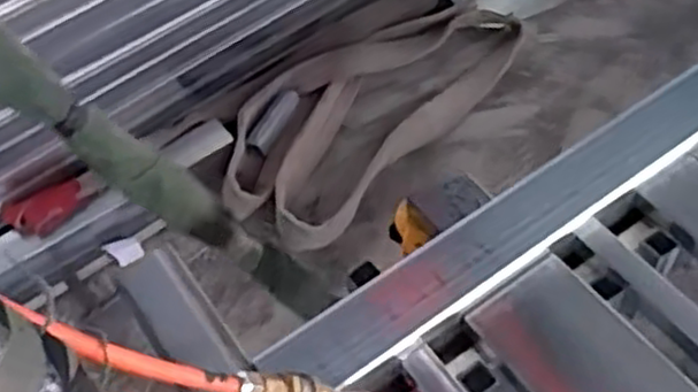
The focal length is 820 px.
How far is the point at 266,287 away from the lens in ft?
2.851

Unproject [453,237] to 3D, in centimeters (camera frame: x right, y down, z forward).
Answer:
(7.2, 2.8, 56.4)

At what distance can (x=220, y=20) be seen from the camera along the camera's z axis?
177.2 cm

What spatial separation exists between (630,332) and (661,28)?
1554 mm

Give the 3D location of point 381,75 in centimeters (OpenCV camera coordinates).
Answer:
(7.5, -28.1, 187.1)

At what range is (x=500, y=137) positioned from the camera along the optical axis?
178.0 cm

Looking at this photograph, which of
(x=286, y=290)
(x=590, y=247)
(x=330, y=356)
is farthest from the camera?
(x=286, y=290)

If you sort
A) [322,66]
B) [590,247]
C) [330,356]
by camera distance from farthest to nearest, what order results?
[322,66]
[590,247]
[330,356]

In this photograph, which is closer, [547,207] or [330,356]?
[330,356]

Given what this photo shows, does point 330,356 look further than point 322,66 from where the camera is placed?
No

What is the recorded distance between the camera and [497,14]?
6.466ft

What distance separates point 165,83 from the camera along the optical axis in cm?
174.0

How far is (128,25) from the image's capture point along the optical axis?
1639 millimetres

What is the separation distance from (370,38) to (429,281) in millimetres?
1456

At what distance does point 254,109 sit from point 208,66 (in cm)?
14.3

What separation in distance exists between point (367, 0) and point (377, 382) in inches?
62.45

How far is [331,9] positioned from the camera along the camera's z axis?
1.924m

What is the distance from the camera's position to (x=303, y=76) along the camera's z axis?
5.976 feet

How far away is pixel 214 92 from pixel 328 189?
0.332 metres

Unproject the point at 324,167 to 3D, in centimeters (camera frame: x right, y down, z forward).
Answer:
(-5.3, -6.6, 179.6)

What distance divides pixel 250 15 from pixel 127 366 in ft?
5.072

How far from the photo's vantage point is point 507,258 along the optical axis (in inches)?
21.69
